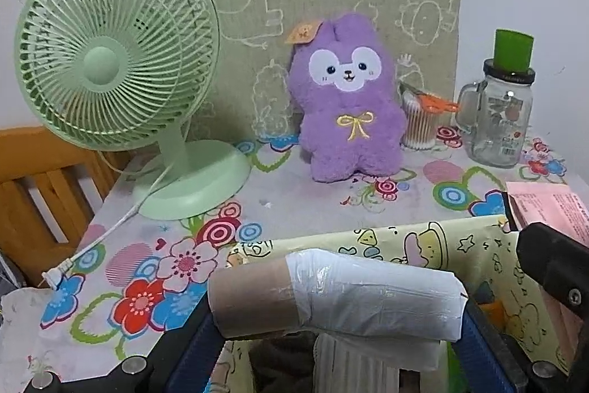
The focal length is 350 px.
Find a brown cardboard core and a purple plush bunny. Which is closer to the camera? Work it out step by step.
Brown cardboard core: at (333, 300), depth ~ 10.8 cm
Purple plush bunny: at (347, 101), depth ~ 40.5 cm
Compare the depths: 10.8 < 40.5
Closer: brown cardboard core
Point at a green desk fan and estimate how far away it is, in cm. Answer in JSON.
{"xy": [124, 62], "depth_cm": 24.1}
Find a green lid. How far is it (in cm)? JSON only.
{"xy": [514, 52], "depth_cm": 36.7}
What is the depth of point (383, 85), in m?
0.42
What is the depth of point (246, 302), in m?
0.10
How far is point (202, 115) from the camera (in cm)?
51.7
